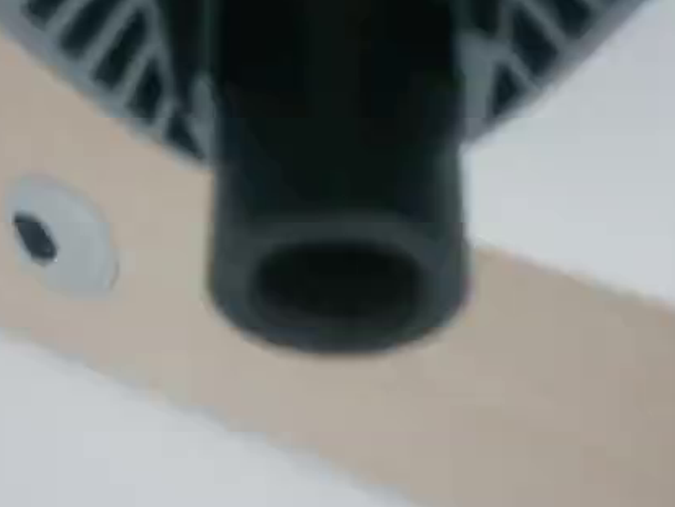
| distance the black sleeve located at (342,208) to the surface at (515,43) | 2.5 cm |
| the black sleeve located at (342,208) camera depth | 7.4 cm |
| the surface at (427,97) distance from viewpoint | 8.4 cm |
